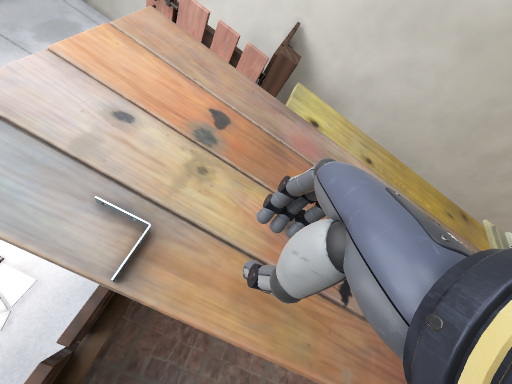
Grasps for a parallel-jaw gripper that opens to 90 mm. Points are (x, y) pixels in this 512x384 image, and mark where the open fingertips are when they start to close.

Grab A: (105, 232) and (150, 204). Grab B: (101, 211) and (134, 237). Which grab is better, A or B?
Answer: A

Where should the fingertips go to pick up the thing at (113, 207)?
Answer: [[89, 197], [146, 250]]

